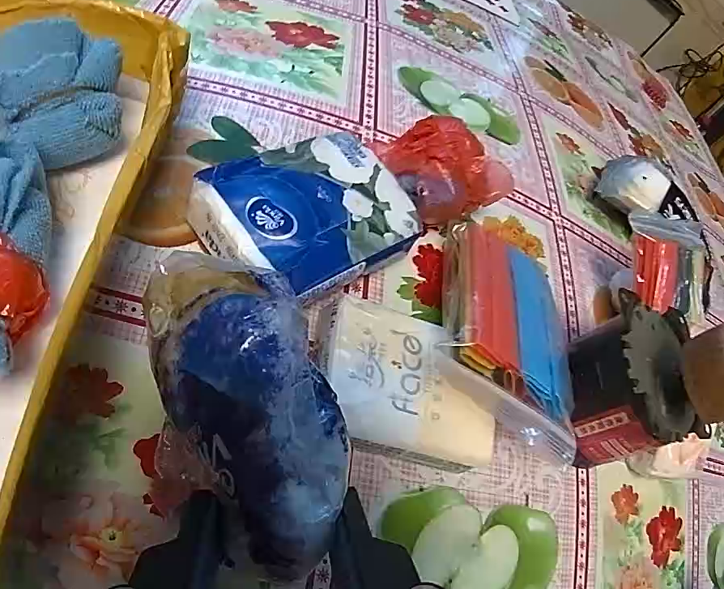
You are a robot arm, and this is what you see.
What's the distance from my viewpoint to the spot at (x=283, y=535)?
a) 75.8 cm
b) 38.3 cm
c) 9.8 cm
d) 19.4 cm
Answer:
c
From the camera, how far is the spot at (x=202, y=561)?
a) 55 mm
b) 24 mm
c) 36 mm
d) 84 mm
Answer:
d
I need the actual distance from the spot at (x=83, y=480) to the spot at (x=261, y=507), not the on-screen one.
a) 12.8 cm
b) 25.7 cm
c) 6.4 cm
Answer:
c
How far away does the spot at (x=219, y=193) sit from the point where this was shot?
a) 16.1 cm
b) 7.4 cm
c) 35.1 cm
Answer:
a
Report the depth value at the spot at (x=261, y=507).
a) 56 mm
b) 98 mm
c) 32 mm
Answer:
b
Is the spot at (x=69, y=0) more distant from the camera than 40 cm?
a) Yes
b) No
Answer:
b
